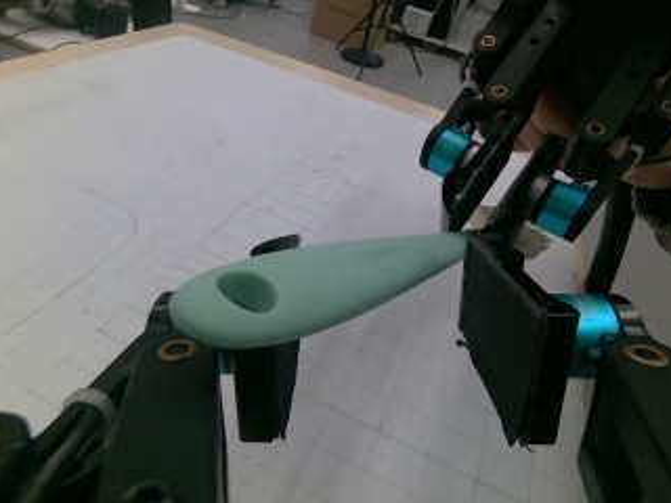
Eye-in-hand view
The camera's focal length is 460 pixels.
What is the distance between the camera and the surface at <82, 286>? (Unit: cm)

24.0

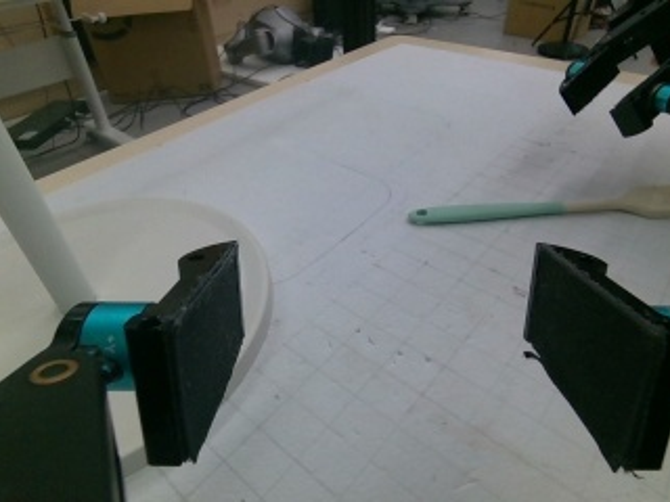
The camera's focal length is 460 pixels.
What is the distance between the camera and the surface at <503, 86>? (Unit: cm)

50.1

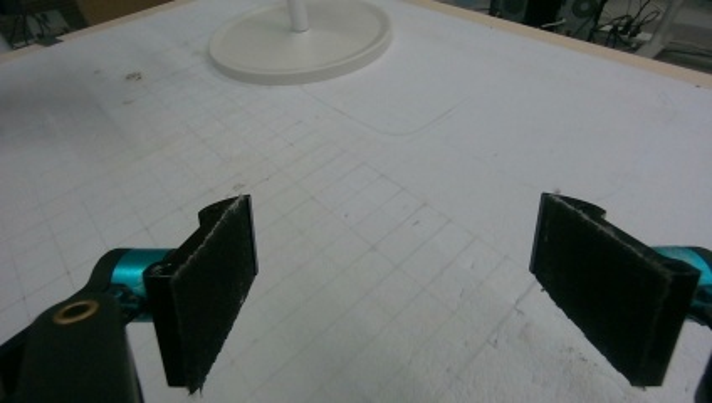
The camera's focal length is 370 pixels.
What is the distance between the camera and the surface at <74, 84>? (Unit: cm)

38.8

